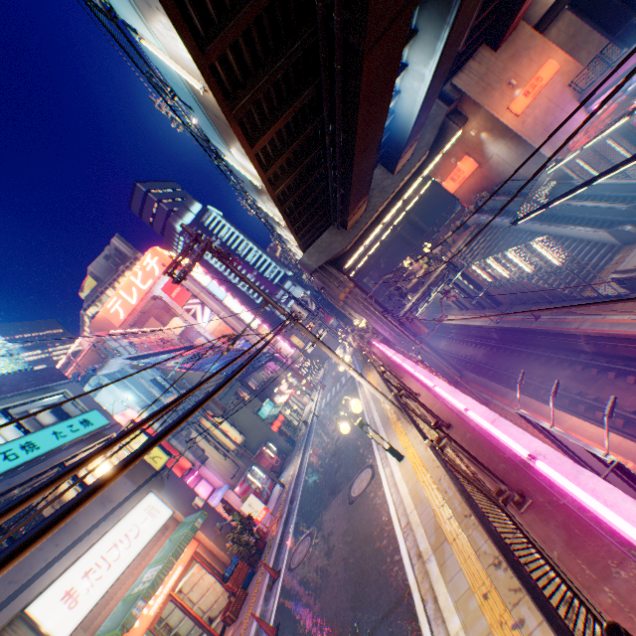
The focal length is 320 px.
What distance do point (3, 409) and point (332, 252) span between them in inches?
780

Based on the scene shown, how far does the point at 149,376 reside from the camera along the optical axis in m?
23.4

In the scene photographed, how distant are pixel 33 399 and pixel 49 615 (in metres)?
7.99

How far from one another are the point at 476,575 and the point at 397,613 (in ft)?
6.62

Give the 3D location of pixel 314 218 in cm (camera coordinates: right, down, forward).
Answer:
(-22, -633, 2014)

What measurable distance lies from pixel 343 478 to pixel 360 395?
806 centimetres

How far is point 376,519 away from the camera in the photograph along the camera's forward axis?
856 centimetres

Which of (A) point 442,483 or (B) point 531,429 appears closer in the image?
(A) point 442,483

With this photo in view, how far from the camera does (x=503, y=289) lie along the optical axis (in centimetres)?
2456

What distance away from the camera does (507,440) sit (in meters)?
5.02

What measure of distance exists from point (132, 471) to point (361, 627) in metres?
11.1

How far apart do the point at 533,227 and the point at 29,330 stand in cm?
8711

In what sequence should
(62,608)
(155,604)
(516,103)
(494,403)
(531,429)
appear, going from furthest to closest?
(516,103), (494,403), (531,429), (155,604), (62,608)

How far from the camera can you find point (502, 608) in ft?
13.6

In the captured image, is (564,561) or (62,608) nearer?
(564,561)

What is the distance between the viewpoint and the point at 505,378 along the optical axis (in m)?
21.6

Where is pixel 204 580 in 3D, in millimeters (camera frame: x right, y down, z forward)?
(-4562, 10539, 12750)

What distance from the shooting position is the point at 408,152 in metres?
22.6

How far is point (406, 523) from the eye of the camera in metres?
7.34

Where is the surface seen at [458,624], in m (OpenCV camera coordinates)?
(1.98, 4.31, 4.47)

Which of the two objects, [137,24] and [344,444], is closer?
[137,24]

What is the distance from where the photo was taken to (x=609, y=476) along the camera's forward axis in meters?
6.04

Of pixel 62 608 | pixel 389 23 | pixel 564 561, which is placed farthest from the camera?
pixel 62 608
